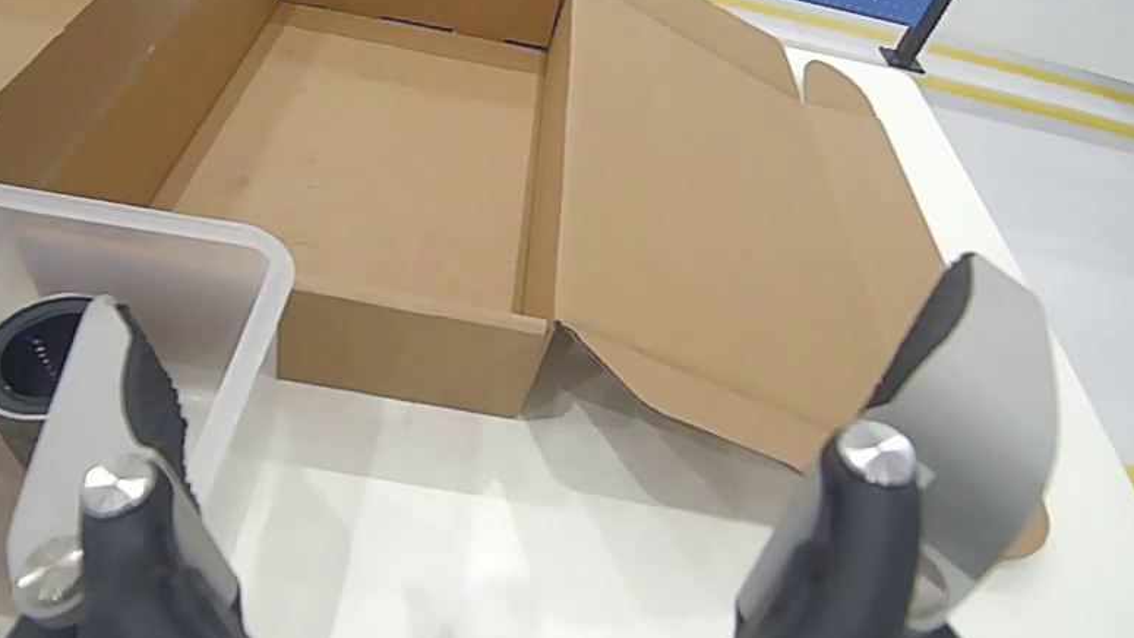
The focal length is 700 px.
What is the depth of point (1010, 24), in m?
2.32
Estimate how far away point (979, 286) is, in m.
0.09
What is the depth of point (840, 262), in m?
0.41
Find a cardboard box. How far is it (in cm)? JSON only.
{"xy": [477, 148], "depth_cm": 43.5}
